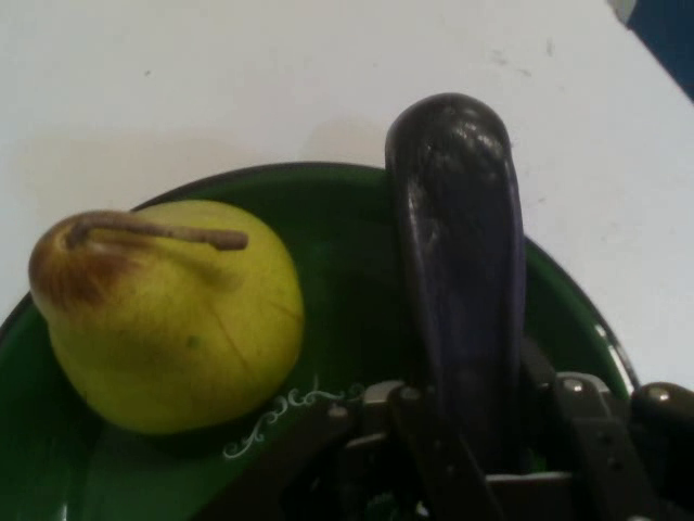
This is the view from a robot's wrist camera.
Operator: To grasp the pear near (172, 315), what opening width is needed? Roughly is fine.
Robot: around 8cm
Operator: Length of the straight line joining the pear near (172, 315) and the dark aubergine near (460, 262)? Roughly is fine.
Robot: around 8cm
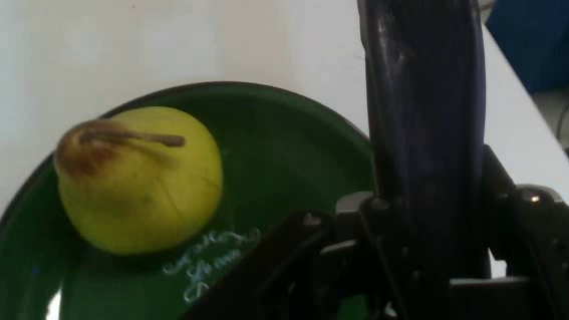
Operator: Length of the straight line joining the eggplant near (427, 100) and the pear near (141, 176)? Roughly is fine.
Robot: around 16cm
